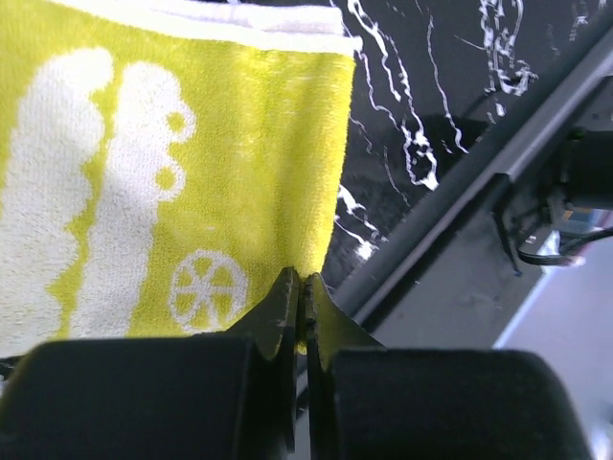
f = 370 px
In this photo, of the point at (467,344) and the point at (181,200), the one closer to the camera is the point at (181,200).
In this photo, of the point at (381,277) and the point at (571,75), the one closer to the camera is the point at (381,277).
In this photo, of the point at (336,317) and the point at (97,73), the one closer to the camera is the point at (336,317).
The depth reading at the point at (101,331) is 14.0 cm.
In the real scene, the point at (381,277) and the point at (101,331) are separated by 15.7 cm, point to point.
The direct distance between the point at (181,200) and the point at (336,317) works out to 8.2 cm.
